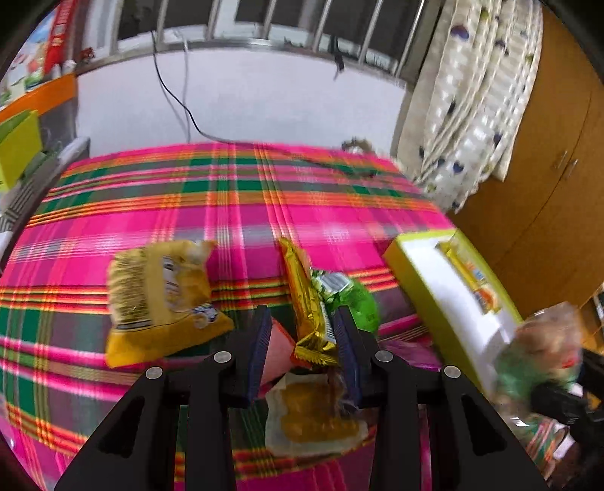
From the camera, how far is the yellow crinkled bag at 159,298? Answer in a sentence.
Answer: It's roughly 12.9 cm from the lens.
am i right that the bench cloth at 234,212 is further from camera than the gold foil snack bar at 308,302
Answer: yes
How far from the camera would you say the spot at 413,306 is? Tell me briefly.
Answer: Maybe 22.9 cm.
